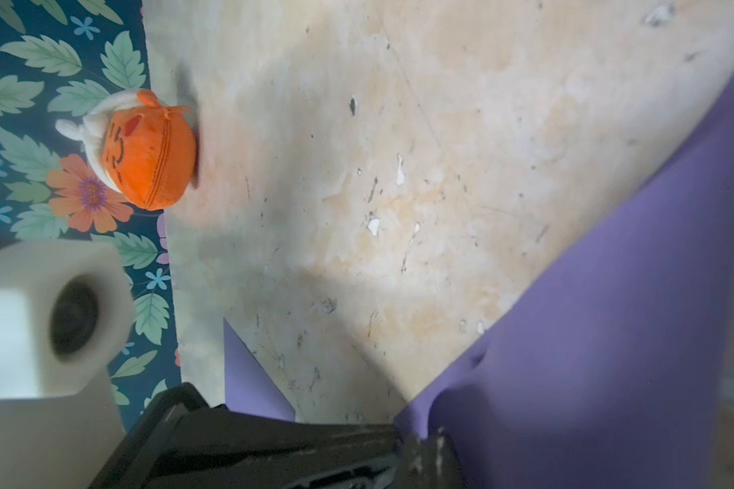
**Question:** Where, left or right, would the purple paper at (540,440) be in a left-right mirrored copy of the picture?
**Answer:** left

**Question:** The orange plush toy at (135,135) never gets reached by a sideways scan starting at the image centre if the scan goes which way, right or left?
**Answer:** right

